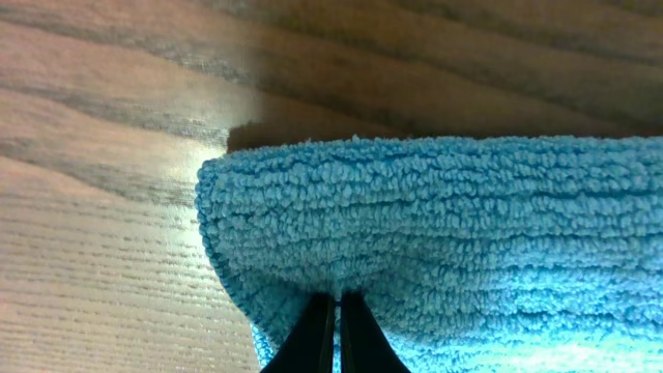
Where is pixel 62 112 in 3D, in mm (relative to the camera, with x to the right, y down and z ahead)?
(-63, -17, 77)

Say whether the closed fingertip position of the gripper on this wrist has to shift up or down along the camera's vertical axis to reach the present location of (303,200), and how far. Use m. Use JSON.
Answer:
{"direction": "up", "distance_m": 0.031}

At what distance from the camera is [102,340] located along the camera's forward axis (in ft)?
0.352

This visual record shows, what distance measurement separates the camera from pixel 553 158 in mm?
73

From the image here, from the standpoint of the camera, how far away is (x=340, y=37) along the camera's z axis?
0.069 metres

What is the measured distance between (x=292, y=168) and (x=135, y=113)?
39 millimetres

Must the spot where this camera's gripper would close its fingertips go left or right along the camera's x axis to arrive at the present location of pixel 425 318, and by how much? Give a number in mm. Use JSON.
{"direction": "right", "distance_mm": 25}

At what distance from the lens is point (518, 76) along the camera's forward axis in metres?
0.072

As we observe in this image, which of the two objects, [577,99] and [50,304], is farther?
[50,304]

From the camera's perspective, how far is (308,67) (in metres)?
0.072

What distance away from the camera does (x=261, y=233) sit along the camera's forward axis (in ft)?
0.257

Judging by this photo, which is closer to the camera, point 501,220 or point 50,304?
point 501,220

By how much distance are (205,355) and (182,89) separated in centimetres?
8.5

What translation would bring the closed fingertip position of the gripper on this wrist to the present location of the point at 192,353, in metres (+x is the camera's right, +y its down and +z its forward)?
(-0.045, 0.021, 0.014)

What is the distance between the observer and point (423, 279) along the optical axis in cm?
8.3

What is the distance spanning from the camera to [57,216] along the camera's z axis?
0.088 meters

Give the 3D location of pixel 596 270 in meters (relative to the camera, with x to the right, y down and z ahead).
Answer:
(0.063, 0.020, 0.080)

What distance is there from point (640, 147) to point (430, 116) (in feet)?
0.155

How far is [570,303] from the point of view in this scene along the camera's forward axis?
0.085 m

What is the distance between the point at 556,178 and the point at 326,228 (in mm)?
52

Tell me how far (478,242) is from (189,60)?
77 millimetres

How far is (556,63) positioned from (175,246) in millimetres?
102

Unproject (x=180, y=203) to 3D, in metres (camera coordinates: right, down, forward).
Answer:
(-0.039, 0.004, 0.086)

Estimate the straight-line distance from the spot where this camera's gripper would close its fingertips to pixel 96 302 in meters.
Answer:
0.071

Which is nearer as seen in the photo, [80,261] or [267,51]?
[267,51]
